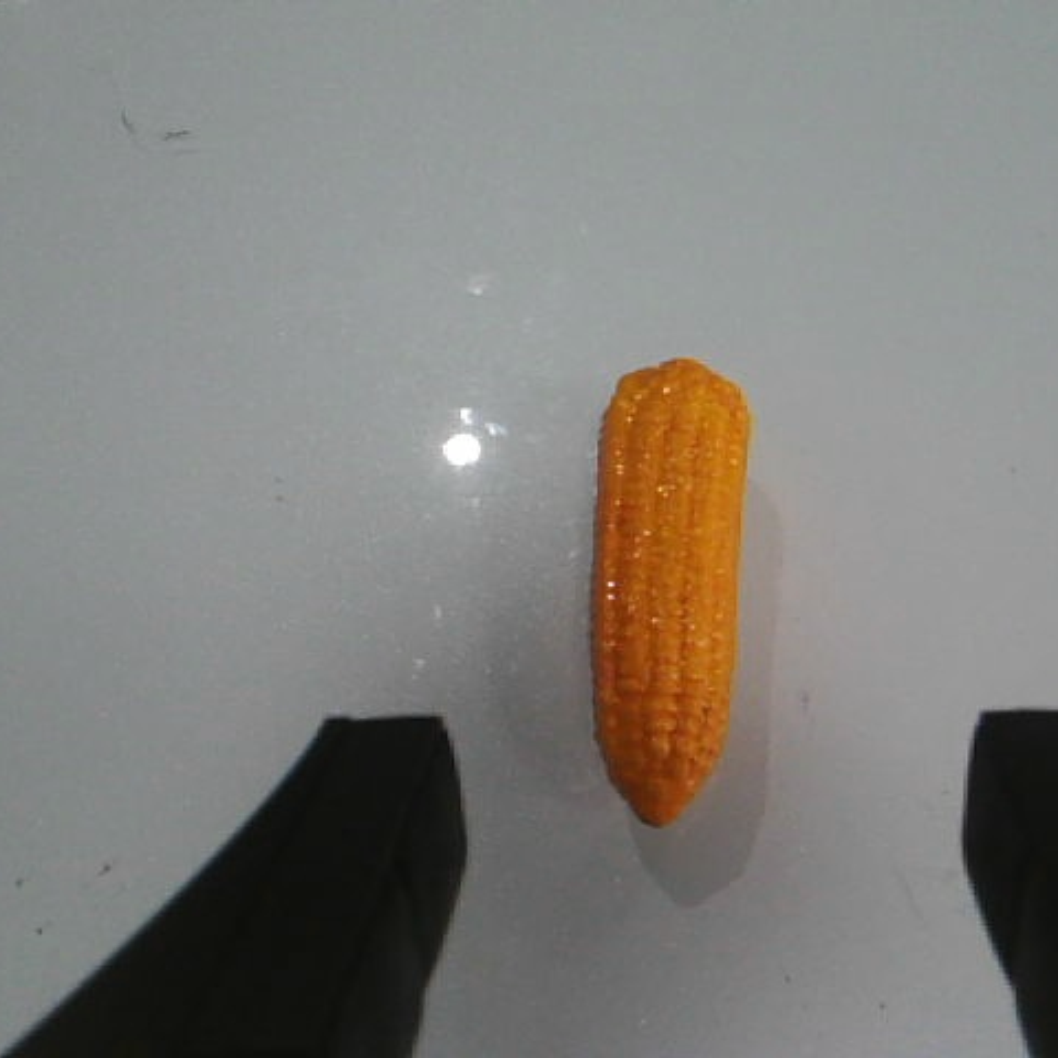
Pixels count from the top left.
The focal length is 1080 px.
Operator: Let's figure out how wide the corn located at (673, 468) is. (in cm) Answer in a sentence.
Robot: The real width of the corn located at (673, 468) is roughly 4.0 centimetres.
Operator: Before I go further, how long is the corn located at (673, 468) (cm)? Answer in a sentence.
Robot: The true length of the corn located at (673, 468), not its pixel size, is 13.4 centimetres.
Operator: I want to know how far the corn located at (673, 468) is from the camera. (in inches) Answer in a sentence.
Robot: The range from the camera to the corn located at (673, 468) is 12.2 inches.
